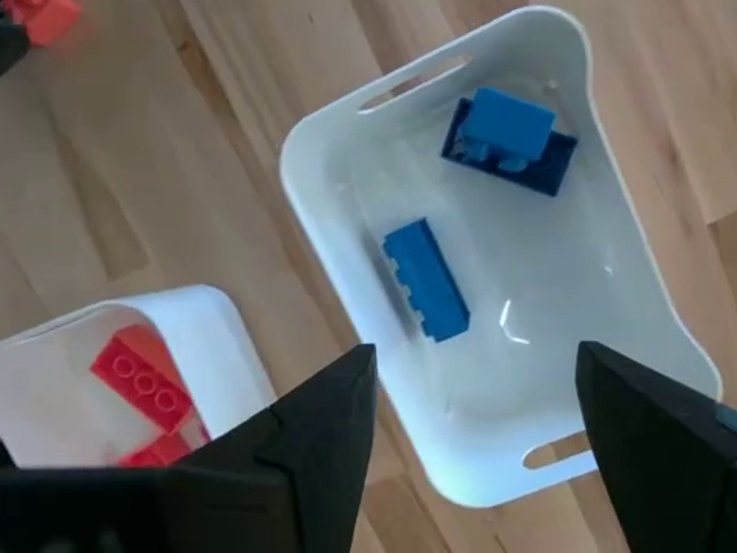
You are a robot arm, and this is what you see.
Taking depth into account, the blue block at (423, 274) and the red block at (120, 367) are 195 mm apart.
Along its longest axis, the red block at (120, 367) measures 62 mm.
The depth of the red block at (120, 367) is 299 mm.
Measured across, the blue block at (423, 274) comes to 22 mm.
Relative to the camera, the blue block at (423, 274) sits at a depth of 263 mm.
